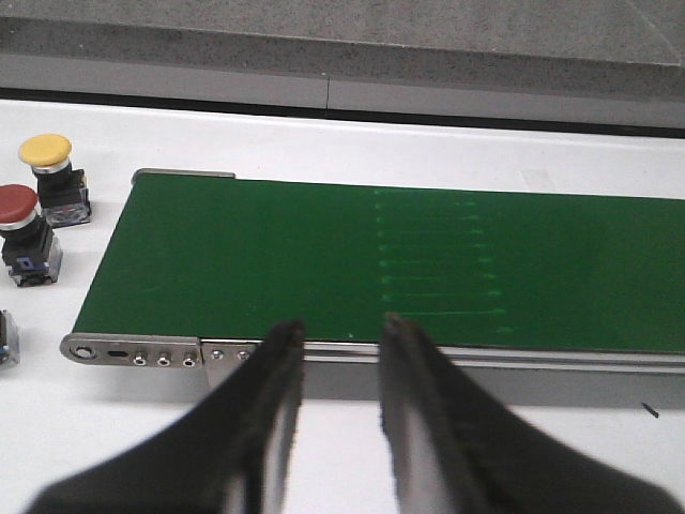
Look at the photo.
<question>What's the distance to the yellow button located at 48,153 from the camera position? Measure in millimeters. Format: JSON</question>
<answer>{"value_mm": 412}</answer>
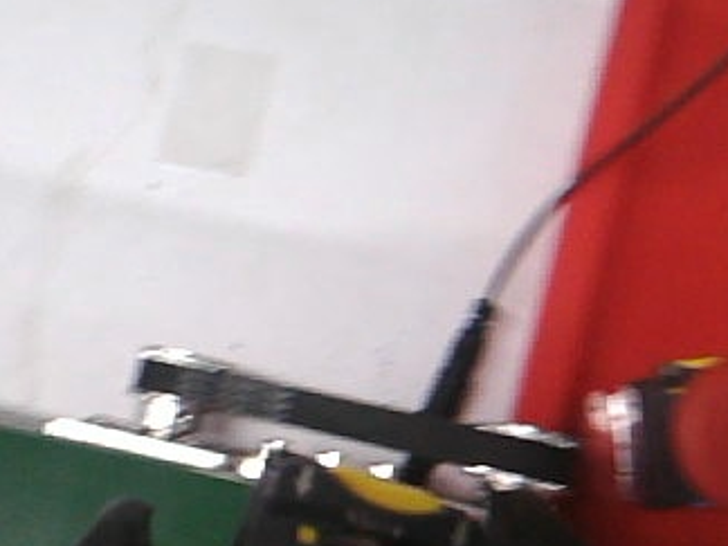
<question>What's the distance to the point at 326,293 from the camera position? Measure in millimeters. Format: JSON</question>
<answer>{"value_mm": 341}</answer>
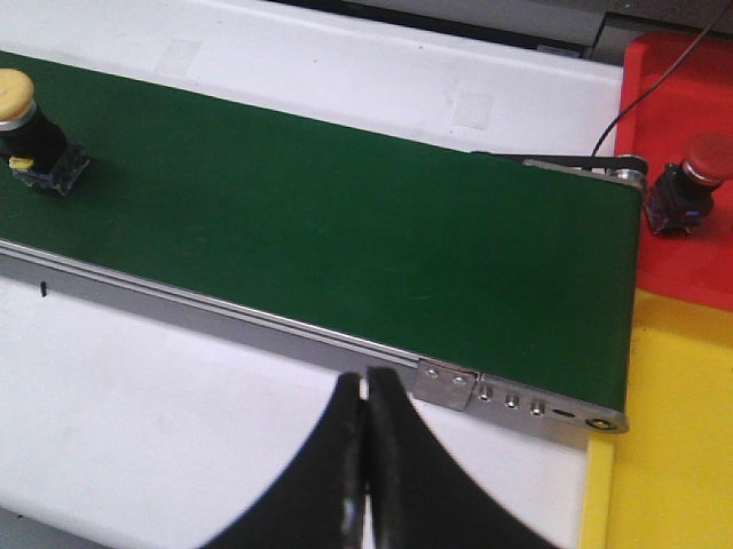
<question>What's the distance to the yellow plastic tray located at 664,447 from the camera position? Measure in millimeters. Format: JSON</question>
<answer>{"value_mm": 347}</answer>
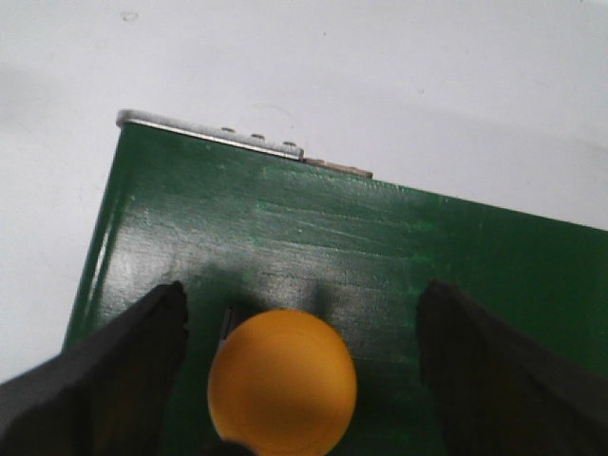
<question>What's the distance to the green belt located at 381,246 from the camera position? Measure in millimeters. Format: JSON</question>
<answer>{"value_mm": 208}</answer>
